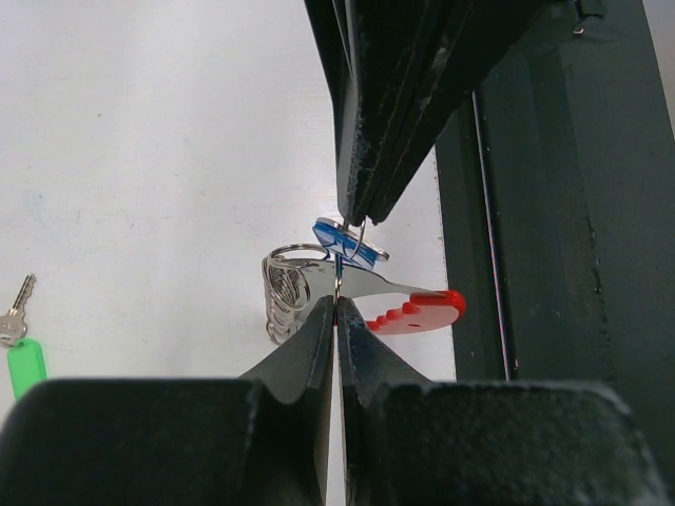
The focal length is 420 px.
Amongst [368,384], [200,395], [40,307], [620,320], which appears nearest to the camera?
[200,395]

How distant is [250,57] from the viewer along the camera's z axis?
32.7cm

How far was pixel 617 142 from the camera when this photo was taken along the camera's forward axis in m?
0.290

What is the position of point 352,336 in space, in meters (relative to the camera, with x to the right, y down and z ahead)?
(0.003, 0.020, 0.105)

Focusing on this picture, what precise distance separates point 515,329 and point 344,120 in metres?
0.224

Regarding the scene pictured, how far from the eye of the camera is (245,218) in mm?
299

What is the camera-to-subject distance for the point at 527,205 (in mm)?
286

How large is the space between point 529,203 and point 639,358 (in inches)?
4.71

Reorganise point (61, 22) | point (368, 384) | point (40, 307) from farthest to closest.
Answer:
point (61, 22), point (40, 307), point (368, 384)

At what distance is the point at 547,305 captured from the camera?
10.66 inches

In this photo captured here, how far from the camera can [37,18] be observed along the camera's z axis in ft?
1.139

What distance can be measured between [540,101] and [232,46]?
242 millimetres

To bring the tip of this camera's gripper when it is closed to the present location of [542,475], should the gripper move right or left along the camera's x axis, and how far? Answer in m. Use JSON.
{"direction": "right", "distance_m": 0.016}

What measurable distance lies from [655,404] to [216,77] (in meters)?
0.380

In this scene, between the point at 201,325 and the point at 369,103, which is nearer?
the point at 369,103

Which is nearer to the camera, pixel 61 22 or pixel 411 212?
pixel 411 212

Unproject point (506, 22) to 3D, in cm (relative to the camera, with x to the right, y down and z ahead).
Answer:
(2.6, -3.7, 6.4)

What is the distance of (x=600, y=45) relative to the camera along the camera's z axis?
30.7 cm

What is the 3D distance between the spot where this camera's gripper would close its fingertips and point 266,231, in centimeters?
15.9

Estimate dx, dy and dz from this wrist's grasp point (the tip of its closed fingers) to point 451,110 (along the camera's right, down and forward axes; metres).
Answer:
(0.023, -0.046, -0.071)

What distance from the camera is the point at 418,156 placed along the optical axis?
8.9 cm

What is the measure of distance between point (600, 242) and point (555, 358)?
84 millimetres

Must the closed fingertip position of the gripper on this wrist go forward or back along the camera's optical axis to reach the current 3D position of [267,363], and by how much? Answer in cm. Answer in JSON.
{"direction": "back", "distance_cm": 6.1}

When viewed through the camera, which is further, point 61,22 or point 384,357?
point 61,22

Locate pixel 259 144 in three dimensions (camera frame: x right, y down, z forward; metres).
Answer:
(-0.060, -0.086, 0.310)

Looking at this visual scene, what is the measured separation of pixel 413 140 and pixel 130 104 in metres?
0.315

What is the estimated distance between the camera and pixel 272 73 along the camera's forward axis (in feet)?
1.059
